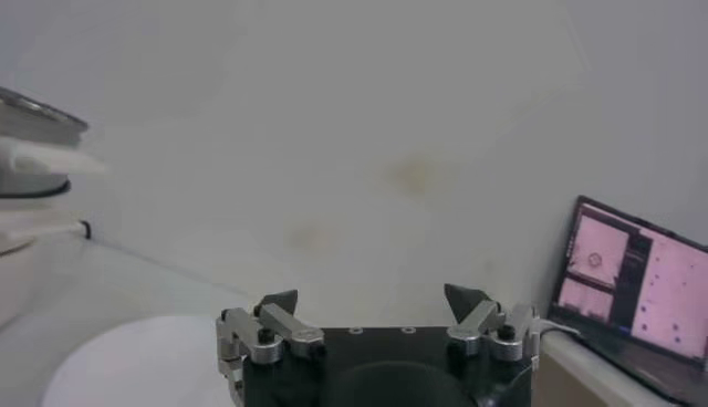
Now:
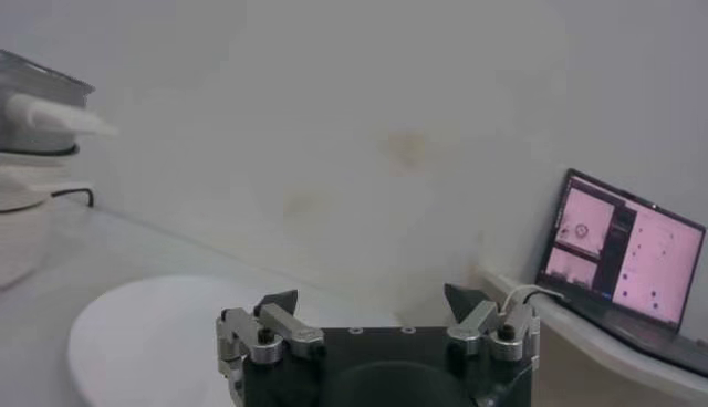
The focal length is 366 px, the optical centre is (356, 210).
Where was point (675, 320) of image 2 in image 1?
[699, 355]
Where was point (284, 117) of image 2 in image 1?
[286, 147]
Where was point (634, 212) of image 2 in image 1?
[650, 241]
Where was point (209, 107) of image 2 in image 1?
[210, 138]
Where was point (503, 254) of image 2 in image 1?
[513, 285]
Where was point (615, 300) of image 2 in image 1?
[634, 334]
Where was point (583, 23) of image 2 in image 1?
[589, 49]
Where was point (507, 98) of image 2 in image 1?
[513, 125]
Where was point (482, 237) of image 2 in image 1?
[491, 267]
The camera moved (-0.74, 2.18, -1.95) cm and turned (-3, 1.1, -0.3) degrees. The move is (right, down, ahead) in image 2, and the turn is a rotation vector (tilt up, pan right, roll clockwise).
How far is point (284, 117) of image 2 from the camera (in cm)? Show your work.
In image 1: (286, 147)
Lens distortion: small
With the camera's turn undone = (286, 147) rotated by (3, -1.1, 0.3) degrees = (278, 126)
Parallax in y = 126 - 117 = 9 px, too small to triangulate
Estimated depth ≈ 67.5 cm
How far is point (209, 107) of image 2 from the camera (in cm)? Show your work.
In image 1: (210, 138)
Lens distortion: small
With the camera's turn undone = (210, 138) rotated by (3, -1.1, 0.3) degrees = (200, 116)
Parallax in x = 200 - 209 = -9 px, too small to triangulate
Estimated depth ≈ 66.3 cm
